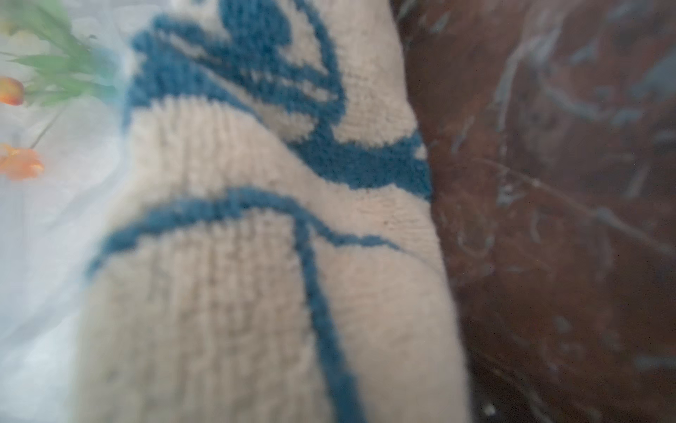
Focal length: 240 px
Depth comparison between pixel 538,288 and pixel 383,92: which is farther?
Pixel 383,92
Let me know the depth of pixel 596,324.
4.5cm
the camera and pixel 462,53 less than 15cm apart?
Yep
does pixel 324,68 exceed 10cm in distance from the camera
Nope
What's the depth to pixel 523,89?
5.3cm
